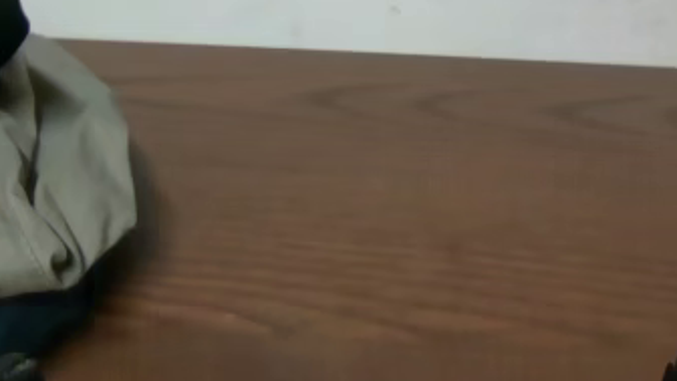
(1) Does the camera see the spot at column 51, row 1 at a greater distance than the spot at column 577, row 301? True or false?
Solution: True.
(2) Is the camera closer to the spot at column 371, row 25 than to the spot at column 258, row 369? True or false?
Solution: False.
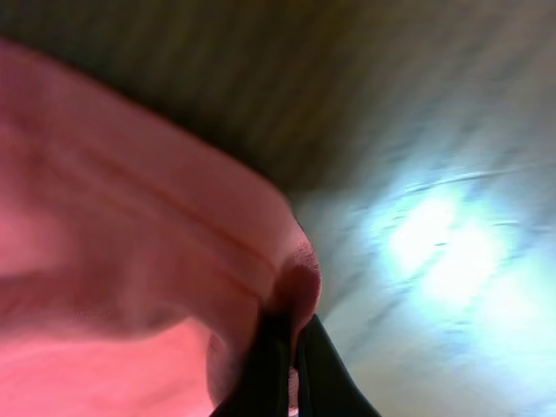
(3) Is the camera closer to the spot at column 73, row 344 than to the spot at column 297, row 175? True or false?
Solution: False.
